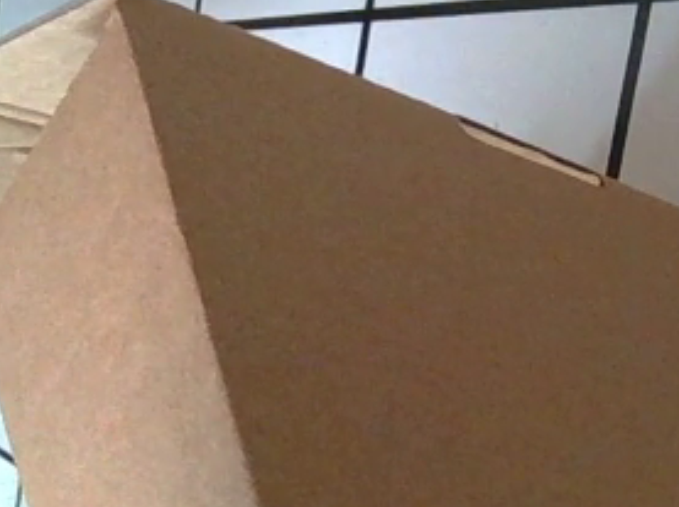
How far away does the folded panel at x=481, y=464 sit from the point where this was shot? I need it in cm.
10.4
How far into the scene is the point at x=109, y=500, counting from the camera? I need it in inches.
4.2
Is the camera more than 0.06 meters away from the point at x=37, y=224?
Yep.
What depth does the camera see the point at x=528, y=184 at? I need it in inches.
6.1
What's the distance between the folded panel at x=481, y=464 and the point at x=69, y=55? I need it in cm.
7.2
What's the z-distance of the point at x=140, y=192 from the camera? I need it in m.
0.108
